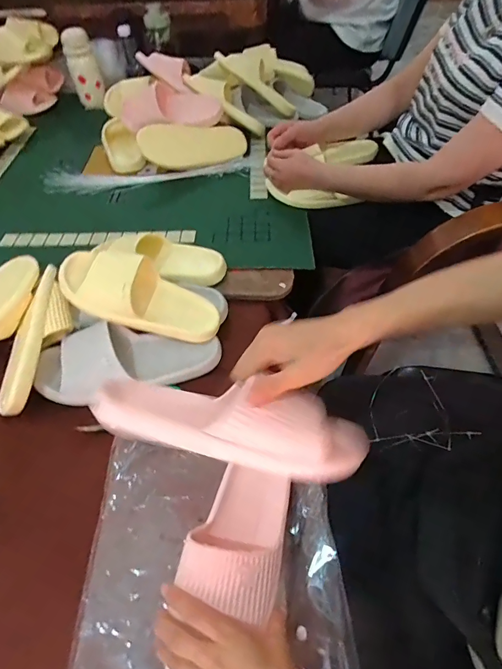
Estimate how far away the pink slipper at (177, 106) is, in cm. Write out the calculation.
Edge pixels: (120, 117), (222, 108)
Real size across the line of sight ~ 25.9 cm
Apparent size = sqrt((222 - 120)**2 + (117 - 108)**2) = 102 px
Focal length ~ 400 px
Depth = focal length * real size / apparent size = 400 * 25.9 / 102 = 101.6 cm
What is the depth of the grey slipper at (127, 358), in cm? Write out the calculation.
Edge pixels: (33, 384), (219, 340)
Real size across the line of sight ~ 28.6 cm
Apparent size = sqrt((219 - 33)**2 + (384 - 340)**2) = 191 px
Depth = focal length * real size / apparent size = 400 * 28.6 / 191 = 59.9 cm
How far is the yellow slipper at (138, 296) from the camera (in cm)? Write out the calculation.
Edge pixels: (59, 267), (220, 319)
Real size across the line of sight ~ 26.1 cm
Apparent size = sqrt((220 - 59)**2 + (319 - 267)**2) = 169 px
Depth = focal length * real size / apparent size = 400 * 26.1 / 169 = 61.8 cm
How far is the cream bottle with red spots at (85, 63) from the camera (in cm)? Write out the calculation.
Edge pixels: (69, 27), (97, 109)
Real size across the line of sight ~ 25.9 cm
Apparent size = sqrt((97 - 69)**2 + (109 - 27)**2) = 87 px
Depth = focal length * real size / apparent size = 400 * 25.9 / 87 = 119.1 cm
